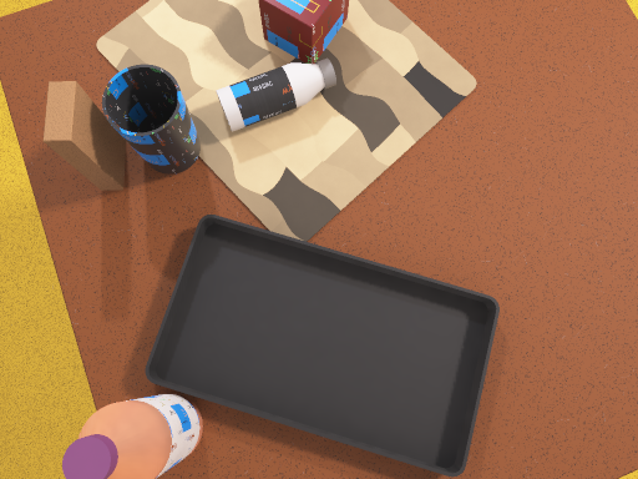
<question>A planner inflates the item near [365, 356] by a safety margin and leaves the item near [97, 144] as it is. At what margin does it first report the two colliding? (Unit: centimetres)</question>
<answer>10</answer>
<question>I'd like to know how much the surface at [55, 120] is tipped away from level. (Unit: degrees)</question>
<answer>0</answer>
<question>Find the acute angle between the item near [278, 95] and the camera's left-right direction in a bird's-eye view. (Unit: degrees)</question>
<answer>23</answer>
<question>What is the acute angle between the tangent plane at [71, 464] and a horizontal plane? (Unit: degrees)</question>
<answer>0</answer>
